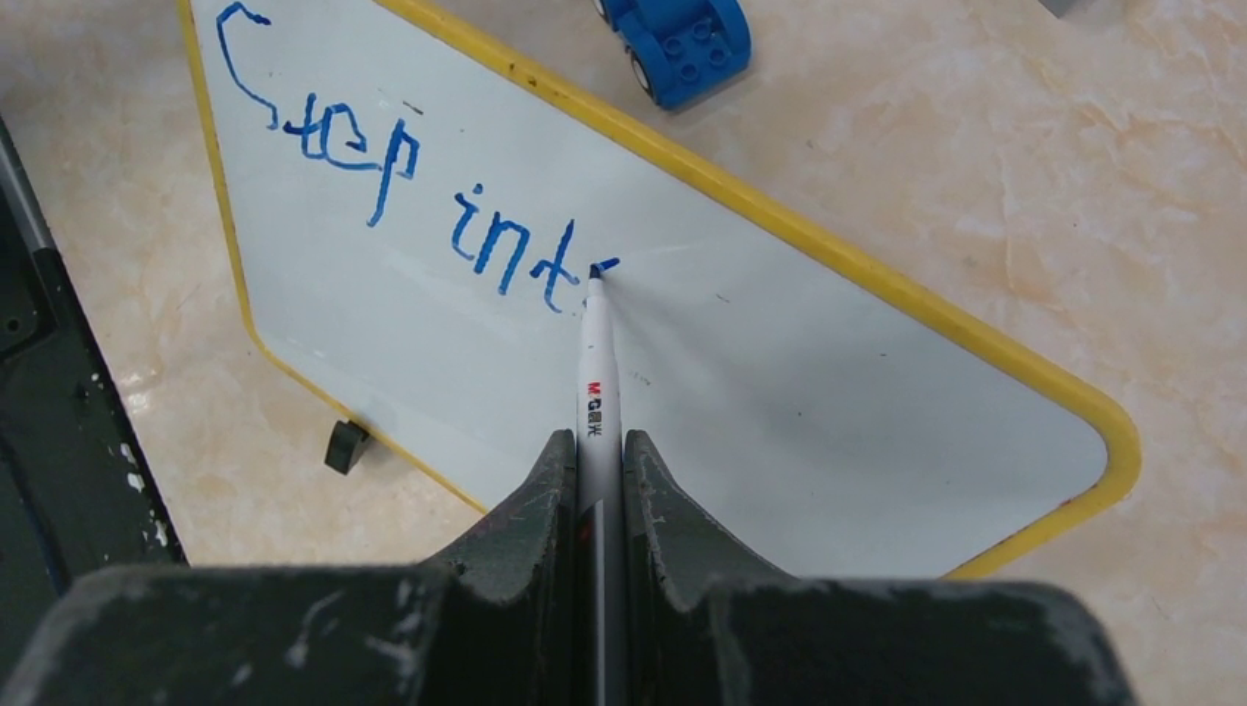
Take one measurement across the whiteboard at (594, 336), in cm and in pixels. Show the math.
True size: about 29.5 cm
Edge pixels: (204, 112), (994, 566)
Apparent size = sqrt((994 - 204)^2 + (566 - 112)^2) = 911 px
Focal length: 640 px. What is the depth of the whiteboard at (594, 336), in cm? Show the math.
Distance from the camera = focal length * true size / apparent size = 640 * 29.5 / 911 = 20.7 cm
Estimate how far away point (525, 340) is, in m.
0.215
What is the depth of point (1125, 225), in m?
0.317
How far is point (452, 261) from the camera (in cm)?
21.0
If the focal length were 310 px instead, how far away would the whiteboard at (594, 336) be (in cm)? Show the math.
Distance from the camera = focal length * true size / apparent size = 310 * 29.5 / 911 = 10.0 cm
